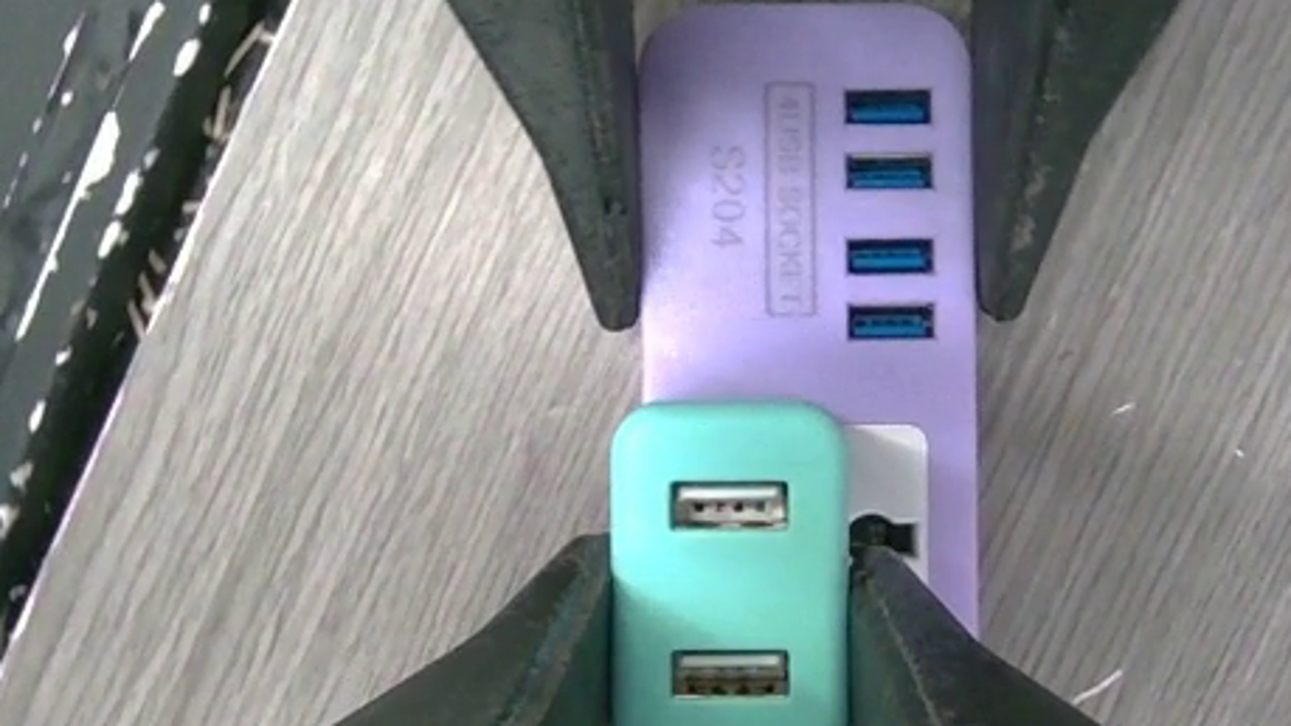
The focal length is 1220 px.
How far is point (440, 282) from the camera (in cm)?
20.7
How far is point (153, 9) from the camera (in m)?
0.203
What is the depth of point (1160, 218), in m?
0.207
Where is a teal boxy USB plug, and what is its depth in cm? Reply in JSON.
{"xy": [727, 471], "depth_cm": 12.9}
